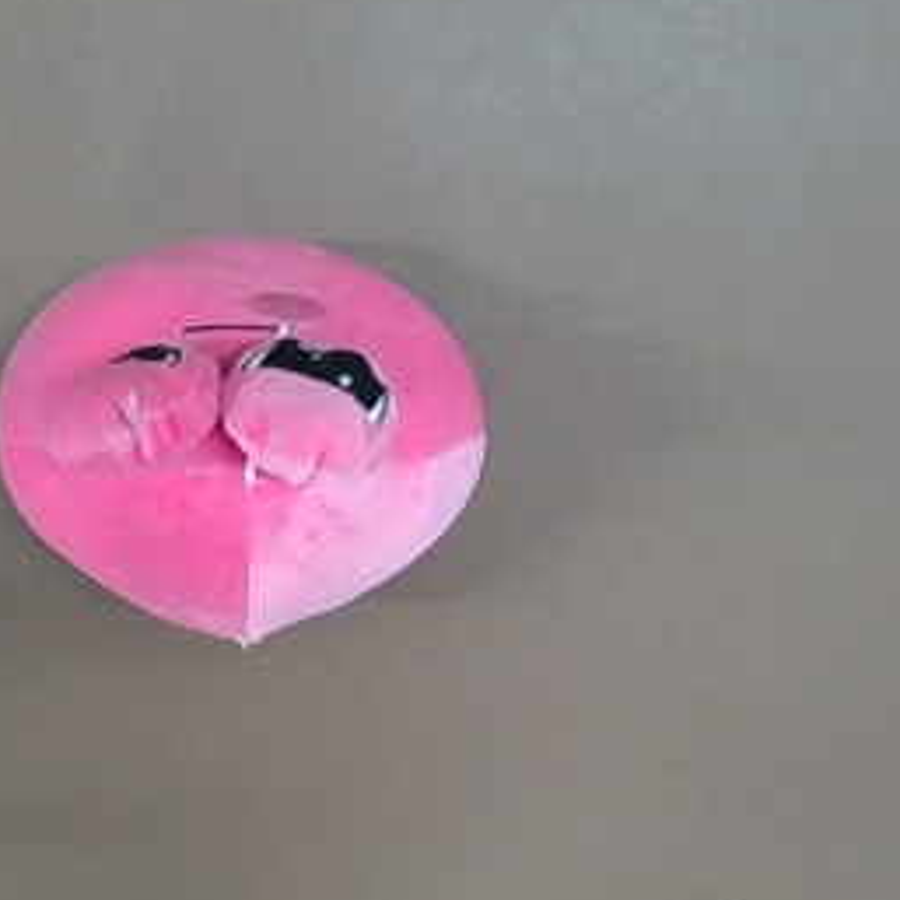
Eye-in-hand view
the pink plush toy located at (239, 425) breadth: 17.4 cm
